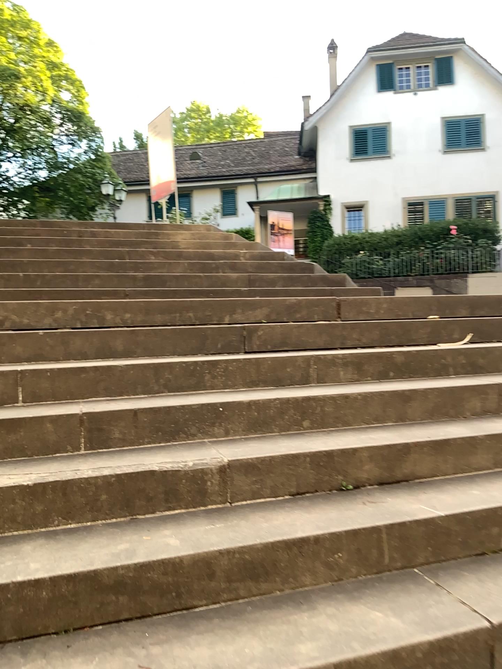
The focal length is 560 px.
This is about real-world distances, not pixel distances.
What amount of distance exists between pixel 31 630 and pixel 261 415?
3.81 feet

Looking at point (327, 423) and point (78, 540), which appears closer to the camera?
point (78, 540)

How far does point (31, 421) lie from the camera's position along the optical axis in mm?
2135

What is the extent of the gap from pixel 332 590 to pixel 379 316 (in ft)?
6.64

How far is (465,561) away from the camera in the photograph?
1690mm

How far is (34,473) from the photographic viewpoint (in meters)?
1.75

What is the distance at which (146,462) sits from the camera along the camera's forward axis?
187cm

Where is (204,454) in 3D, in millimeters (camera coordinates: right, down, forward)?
(-159, 440, 1936)

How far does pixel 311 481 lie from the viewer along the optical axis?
1.94m

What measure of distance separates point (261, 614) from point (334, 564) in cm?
28

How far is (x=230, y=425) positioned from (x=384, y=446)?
604mm

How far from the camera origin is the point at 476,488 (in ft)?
6.17

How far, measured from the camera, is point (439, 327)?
325 cm

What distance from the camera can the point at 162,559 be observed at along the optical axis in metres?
1.45

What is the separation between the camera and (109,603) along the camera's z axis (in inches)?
56.6

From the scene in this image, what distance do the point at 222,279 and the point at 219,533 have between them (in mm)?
3276

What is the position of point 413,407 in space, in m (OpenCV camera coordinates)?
(0.68, 0.34, 2.34)

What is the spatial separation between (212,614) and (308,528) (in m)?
0.35

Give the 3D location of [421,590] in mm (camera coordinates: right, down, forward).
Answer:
(454, 700, 1489)
